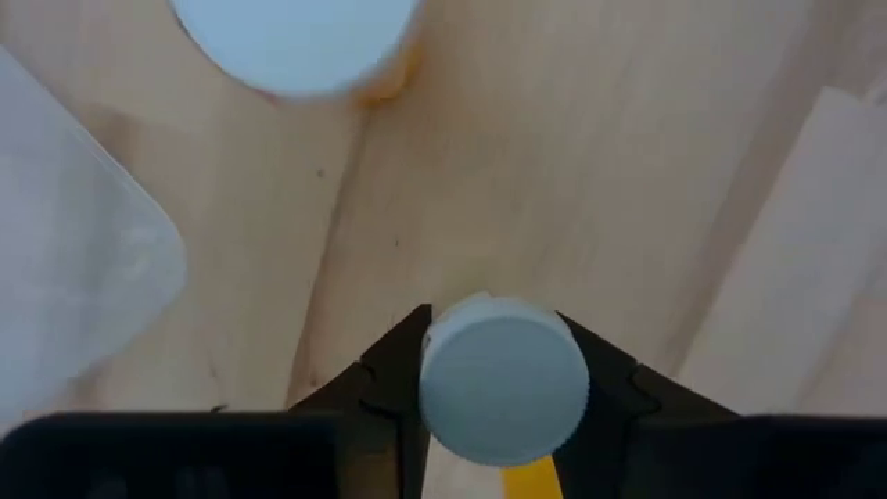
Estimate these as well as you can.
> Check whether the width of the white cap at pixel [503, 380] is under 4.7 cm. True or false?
True.
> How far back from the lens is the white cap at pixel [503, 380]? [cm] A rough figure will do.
About 7 cm.
